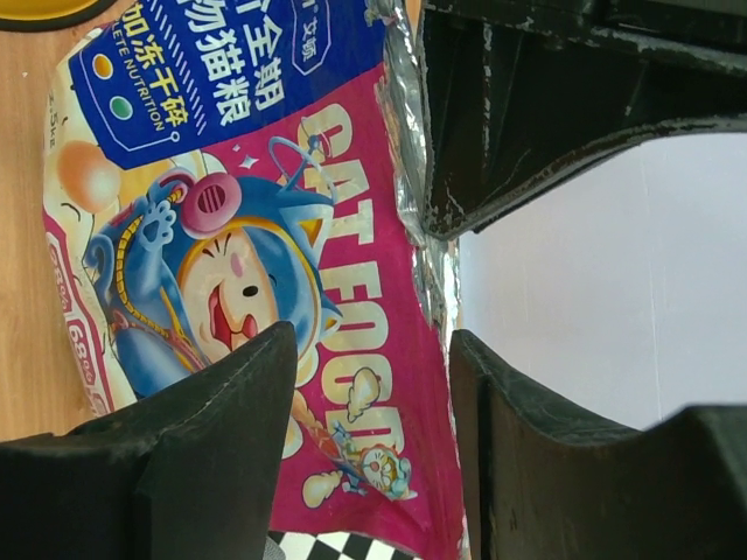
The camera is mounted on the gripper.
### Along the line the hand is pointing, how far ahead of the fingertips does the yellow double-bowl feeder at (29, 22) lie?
281 mm.

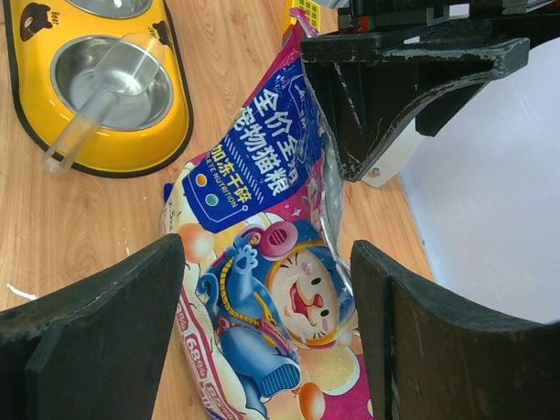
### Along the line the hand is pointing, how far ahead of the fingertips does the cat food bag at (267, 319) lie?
42 mm.

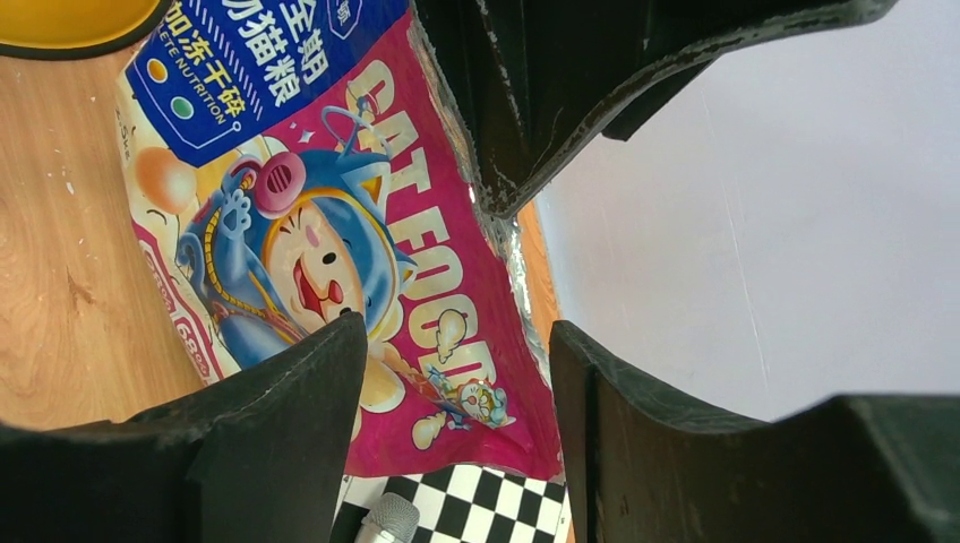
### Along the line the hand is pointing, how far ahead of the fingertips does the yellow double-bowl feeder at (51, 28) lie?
258 mm.

